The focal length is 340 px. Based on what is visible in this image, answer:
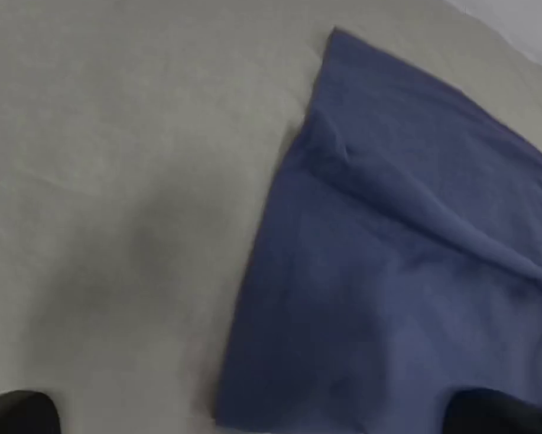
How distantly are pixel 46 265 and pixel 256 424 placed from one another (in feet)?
0.38

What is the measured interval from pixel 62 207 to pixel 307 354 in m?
0.14

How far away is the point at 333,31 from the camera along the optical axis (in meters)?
0.29

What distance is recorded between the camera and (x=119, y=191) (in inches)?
6.11

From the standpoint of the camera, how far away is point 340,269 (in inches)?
6.66

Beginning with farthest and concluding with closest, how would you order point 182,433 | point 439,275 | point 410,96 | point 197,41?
point 410,96, point 197,41, point 439,275, point 182,433

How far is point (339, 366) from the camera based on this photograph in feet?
0.47

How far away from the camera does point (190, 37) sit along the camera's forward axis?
0.23 meters

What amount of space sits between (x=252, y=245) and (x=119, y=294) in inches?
2.64

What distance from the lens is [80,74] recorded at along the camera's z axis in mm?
184

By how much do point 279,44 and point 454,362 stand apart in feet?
0.85

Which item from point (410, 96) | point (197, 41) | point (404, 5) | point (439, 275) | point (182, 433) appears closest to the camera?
point (182, 433)

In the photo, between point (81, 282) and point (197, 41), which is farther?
point (197, 41)

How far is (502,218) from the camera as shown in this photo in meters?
0.23

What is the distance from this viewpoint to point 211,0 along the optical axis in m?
0.27

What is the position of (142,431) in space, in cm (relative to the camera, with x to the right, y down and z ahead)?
(-5.1, 8.6, 11.0)

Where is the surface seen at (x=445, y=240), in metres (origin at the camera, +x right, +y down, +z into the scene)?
(0.110, 0.014, 0.194)

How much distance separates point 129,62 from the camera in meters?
0.20

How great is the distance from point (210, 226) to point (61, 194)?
0.254 ft

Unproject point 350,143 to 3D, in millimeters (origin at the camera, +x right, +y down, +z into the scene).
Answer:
(52, -48, 212)

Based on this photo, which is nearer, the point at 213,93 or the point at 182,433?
the point at 182,433

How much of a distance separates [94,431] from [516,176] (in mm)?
378
